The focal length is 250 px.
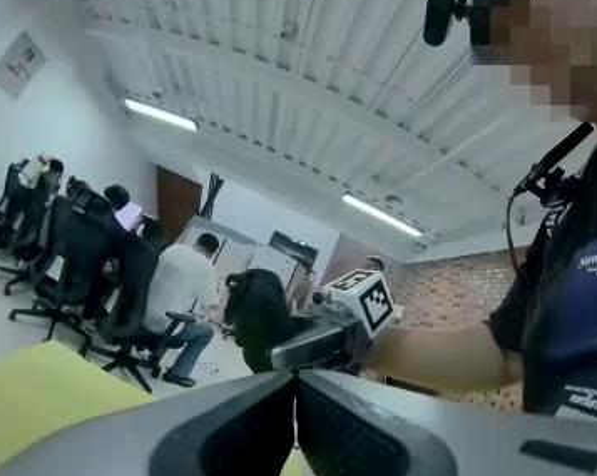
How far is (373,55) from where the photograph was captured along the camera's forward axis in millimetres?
1673

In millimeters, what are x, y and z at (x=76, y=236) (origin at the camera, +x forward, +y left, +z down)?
(1329, 1456, -18)

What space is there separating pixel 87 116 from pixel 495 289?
5700 millimetres

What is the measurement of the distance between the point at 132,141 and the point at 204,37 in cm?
318.2

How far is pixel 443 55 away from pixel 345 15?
2.444 ft

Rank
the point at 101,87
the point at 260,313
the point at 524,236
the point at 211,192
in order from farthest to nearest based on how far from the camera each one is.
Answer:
the point at 211,192 > the point at 101,87 > the point at 524,236 > the point at 260,313

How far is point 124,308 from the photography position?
1.377 m

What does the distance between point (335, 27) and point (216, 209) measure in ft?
16.295

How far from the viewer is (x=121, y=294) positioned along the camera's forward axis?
1.402 metres

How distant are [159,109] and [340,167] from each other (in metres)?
2.515

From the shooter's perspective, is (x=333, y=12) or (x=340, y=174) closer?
(x=333, y=12)

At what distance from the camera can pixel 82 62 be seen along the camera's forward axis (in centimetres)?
223.9

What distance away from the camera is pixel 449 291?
305.2 centimetres

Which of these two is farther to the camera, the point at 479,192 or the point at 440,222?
the point at 440,222

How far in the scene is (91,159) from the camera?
126.79 inches

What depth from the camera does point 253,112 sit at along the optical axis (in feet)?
9.561

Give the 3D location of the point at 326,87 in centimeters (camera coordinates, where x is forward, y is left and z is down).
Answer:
(216.6, -27.2, -141.2)

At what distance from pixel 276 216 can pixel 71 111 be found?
4462 millimetres

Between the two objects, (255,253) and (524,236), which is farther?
(255,253)

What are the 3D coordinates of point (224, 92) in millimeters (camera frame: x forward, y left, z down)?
(2727, 871, -1755)

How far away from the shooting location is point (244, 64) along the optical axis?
209.4 centimetres

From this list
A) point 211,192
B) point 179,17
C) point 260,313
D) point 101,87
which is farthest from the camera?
point 211,192

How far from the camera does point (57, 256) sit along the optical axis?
1.283 meters
